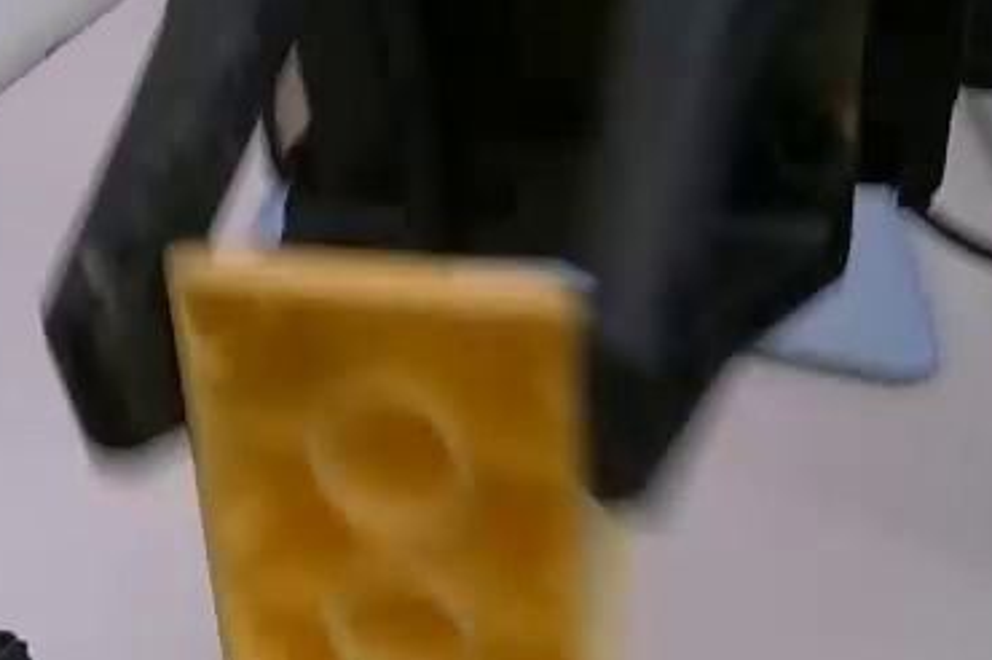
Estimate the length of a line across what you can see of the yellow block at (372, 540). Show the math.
Actual size ~ 2.9 cm
Opposite edges: (207, 540), (593, 540)
Apparent size = 593 - 207 = 386 px
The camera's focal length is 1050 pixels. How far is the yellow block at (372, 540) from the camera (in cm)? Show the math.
Distance = focal length * actual size / apparent size = 1050 * 2.9 / 386 = 7.9 cm
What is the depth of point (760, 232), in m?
0.118
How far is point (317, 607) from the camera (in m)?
0.078
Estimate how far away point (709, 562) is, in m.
0.439
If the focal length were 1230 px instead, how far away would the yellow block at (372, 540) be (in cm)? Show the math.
Distance = focal length * actual size / apparent size = 1230 * 2.9 / 386 = 9.2 cm
